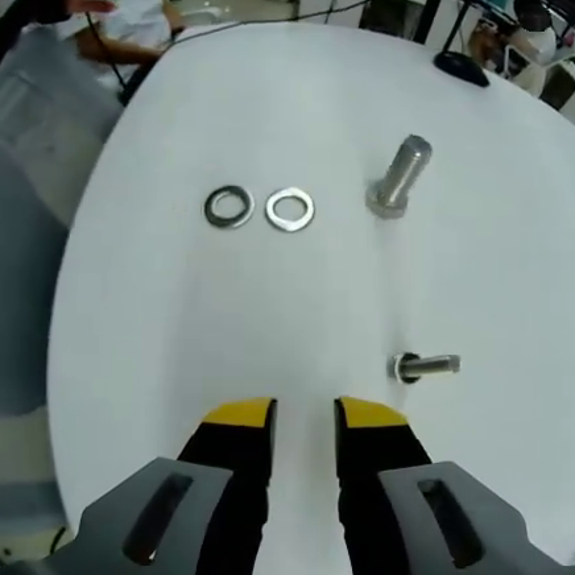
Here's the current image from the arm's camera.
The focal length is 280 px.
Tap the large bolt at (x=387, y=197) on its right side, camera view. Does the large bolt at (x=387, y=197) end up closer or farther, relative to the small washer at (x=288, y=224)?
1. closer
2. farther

1

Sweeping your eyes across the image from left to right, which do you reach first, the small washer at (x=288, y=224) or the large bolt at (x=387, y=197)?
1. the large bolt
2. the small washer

2

